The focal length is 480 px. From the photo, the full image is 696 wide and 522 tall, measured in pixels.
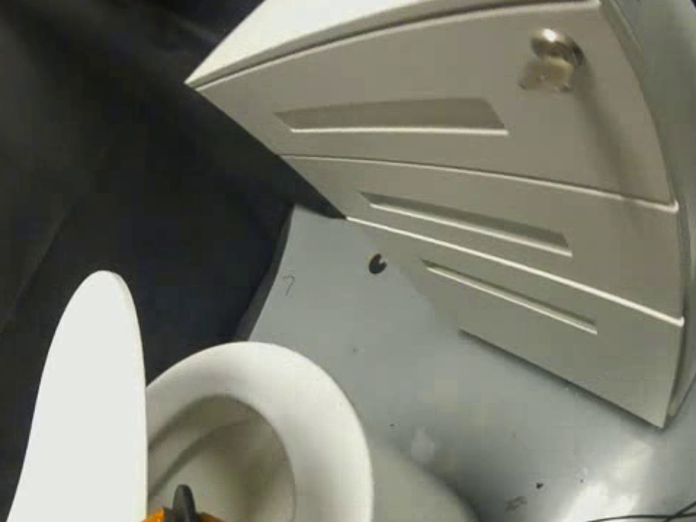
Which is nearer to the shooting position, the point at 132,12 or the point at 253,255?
the point at 132,12

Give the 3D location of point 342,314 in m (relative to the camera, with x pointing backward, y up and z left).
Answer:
(-0.985, -0.126, 0.010)

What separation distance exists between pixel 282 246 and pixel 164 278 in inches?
14.04

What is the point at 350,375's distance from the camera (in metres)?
0.865

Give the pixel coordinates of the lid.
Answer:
(80,451)

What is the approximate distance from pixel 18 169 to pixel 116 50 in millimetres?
415

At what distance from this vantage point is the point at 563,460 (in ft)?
1.790

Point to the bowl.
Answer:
[302,466]

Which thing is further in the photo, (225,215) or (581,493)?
(225,215)

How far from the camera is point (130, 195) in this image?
0.992 metres

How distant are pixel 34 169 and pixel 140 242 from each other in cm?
31.1

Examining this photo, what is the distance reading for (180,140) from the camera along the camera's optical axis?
109.0 centimetres

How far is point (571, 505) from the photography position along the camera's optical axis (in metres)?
0.488

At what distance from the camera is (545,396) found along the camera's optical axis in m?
0.628

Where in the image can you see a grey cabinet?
(500, 167)

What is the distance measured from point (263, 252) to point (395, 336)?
55.7cm

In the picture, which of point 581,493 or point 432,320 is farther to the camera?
point 432,320

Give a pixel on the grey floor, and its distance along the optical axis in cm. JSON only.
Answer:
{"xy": [557, 458], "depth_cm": 55.1}

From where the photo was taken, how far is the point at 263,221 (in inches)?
50.95

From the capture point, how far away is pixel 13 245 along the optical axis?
2.610ft

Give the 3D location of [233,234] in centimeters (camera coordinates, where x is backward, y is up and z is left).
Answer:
(-121.0, 8.0, 29.3)
